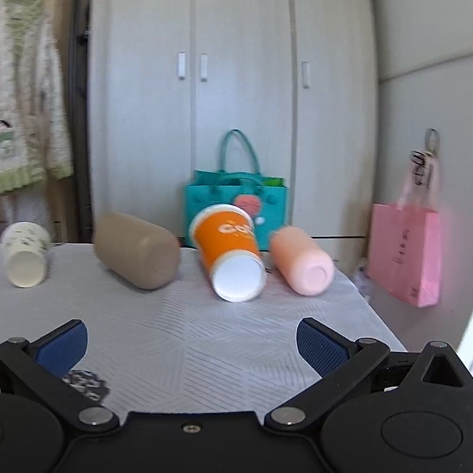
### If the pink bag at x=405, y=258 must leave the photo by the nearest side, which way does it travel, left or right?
right

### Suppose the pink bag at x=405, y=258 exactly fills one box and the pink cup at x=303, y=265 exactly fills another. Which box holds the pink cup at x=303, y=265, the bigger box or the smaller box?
the smaller box

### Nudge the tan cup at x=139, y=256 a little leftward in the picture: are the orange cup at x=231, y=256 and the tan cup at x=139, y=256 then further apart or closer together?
further apart

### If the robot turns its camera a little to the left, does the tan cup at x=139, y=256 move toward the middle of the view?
yes

